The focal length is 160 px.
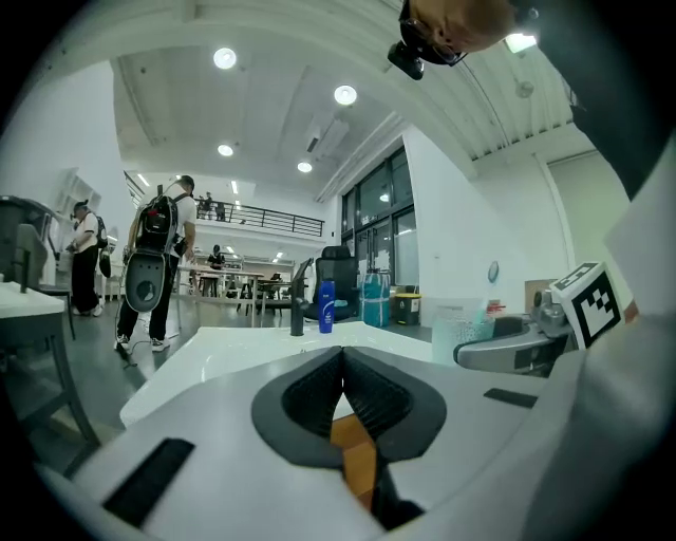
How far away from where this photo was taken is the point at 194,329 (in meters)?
1.494

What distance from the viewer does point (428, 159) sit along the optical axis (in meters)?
2.561

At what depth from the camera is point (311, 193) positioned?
6663mm

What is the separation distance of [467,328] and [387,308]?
2.543 meters

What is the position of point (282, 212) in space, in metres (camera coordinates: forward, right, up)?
(5.920, -2.246, 2.233)

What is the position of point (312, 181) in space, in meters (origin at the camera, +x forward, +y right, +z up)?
(6.135, -1.140, 3.693)

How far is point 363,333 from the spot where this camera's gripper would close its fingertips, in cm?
44.8

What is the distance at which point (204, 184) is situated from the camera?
4.796 m

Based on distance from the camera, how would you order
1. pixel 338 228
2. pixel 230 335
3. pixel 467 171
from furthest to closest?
pixel 338 228 → pixel 467 171 → pixel 230 335

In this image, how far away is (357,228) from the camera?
502.6 centimetres

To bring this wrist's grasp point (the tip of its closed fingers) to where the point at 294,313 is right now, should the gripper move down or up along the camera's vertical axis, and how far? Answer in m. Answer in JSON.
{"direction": "down", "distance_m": 0.083}

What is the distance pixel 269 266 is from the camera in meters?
7.564

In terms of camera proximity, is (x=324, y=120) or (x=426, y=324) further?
(x=324, y=120)

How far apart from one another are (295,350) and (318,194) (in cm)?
695.0

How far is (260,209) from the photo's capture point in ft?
18.089

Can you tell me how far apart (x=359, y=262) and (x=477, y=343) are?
15.847 ft

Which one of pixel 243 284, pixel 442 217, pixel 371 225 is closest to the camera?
pixel 442 217

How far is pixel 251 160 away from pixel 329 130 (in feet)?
10.368

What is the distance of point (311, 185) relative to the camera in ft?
20.891

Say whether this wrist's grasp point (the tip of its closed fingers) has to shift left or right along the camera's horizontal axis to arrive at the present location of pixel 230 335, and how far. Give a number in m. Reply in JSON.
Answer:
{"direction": "left", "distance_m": 0.318}

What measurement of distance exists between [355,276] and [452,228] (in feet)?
6.209

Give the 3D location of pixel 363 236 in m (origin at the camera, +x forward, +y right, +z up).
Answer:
(4.857, 0.761, 1.030)

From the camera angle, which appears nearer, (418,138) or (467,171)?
(467,171)

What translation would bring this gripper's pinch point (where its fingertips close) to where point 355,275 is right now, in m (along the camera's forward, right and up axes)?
(1.602, 0.166, -0.012)

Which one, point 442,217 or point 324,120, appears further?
point 324,120

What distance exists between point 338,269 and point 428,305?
1.795 m

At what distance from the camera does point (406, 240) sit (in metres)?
3.490
